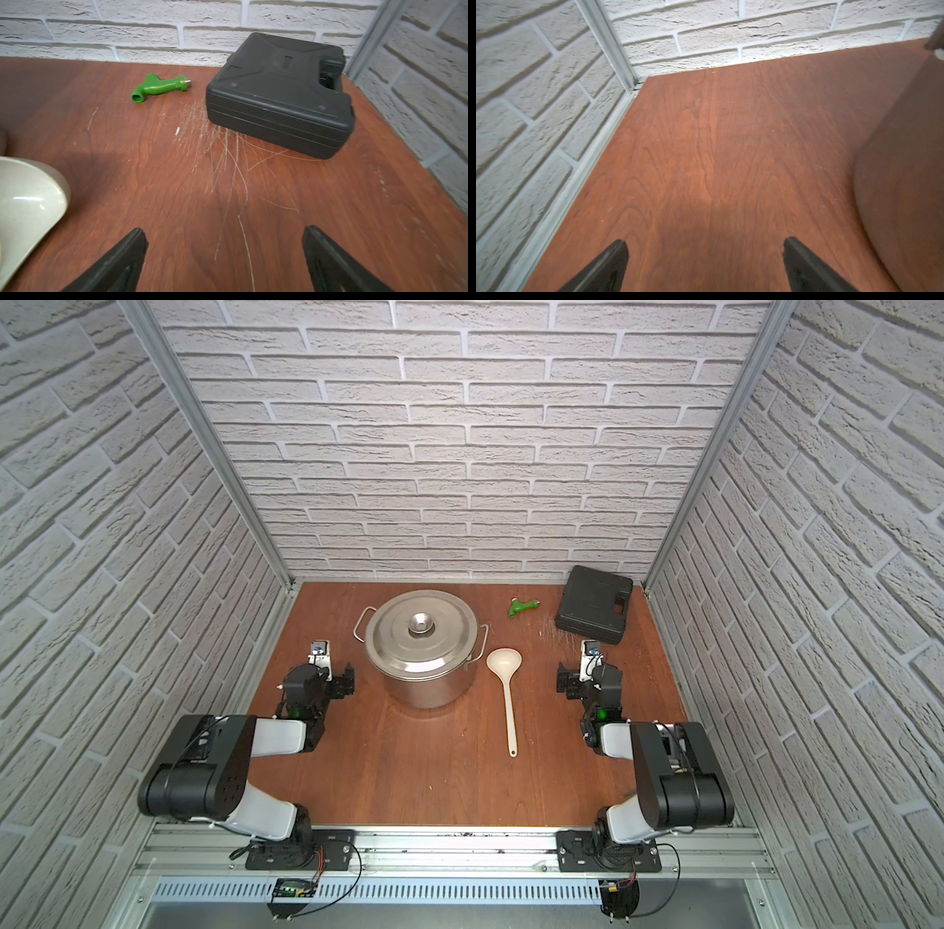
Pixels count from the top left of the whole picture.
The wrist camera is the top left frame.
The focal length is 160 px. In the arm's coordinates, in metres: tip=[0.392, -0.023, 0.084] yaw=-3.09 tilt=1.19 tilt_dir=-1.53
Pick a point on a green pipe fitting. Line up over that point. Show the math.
Green pipe fitting: at (159, 87)
Spot straight below the gripper: (225, 258)
Error right in the picture ≈ -0.121 m
Error up in the picture ≈ 0.240 m
Picture right, in the arm's axes = (cos(yaw), sin(yaw)) = (cos(-3.09), sin(-3.09)) = (-0.999, -0.052)
Picture up, in the arm's axes = (-sin(yaw), cos(yaw)) = (0.052, -0.999)
Move = error right * picture right + error up * picture up = -0.121 * (-0.999, -0.052) + 0.240 * (0.052, -0.999) = (0.133, -0.233) m
Target = tip + move = (0.392, -0.023) + (0.133, -0.233) = (0.525, -0.256) m
Distance to move = sqrt(0.133^2 + (-0.233)^2) = 0.268 m
Already lined up (within 0.02 m)? 0.268 >= 0.02, so no
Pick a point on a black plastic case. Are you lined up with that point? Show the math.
Black plastic case: at (279, 96)
Spot straight below the gripper: (225, 258)
Error right in the picture ≈ 0.063 m
Error up in the picture ≈ 0.149 m
Picture right, in the arm's axes = (cos(yaw), sin(yaw)) = (cos(-3.09), sin(-3.09)) = (-0.999, -0.052)
Picture up, in the arm's axes = (-sin(yaw), cos(yaw)) = (0.052, -0.999)
Move = error right * picture right + error up * picture up = 0.063 * (-0.999, -0.052) + 0.149 * (0.052, -0.999) = (-0.055, -0.152) m
Target = tip + move = (0.392, -0.023) + (-0.055, -0.152) = (0.337, -0.175) m
Distance to move = sqrt((-0.055)^2 + (-0.152)^2) = 0.162 m
Lined up (within 0.02 m)? 0.162 >= 0.02, so no
